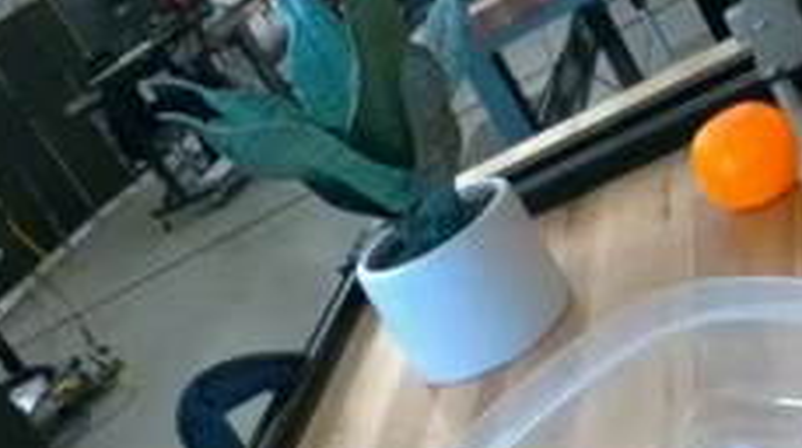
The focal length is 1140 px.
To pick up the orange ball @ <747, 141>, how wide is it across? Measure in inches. 2.0 in
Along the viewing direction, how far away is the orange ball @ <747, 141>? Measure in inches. 22.2 in
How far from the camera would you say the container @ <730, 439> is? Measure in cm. 41.5 cm
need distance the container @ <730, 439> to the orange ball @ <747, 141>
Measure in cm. 20.9 cm
